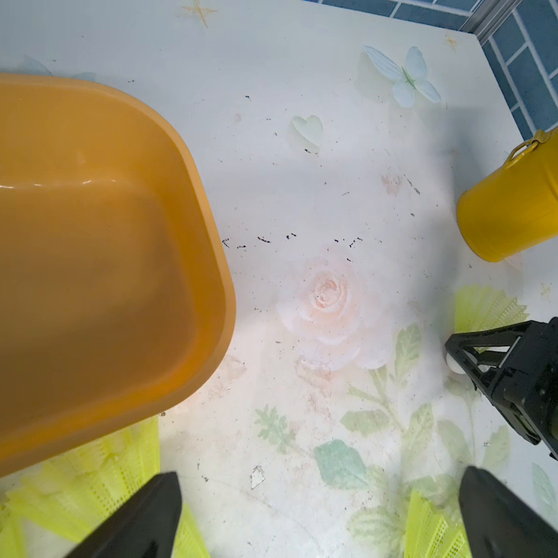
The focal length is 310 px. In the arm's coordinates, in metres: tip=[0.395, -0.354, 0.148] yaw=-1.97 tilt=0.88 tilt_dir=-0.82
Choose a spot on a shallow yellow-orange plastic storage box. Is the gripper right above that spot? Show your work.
Shallow yellow-orange plastic storage box: pixel (228, 299)
Spot straight below the gripper: (230, 438)
Error right in the picture ≈ -0.018 m
Error up in the picture ≈ 0.073 m
Picture right, in the arm's axes = (cos(yaw), sin(yaw)) = (cos(-1.97), sin(-1.97)) = (-0.389, -0.921)
Picture up, in the arm's axes = (-sin(yaw), cos(yaw)) = (0.921, -0.389)
Move = error right × picture right + error up × picture up = -0.018 × (-0.389, -0.921) + 0.073 × (0.921, -0.389) = (0.074, -0.012) m
Goal = tip + move = (0.395, -0.354) + (0.074, -0.012) = (0.469, -0.366) m
Distance to move = √(0.074² + (-0.012)²) = 0.075 m
Lined up (within 0.02 m)? 0.075 ≥ 0.02, so no
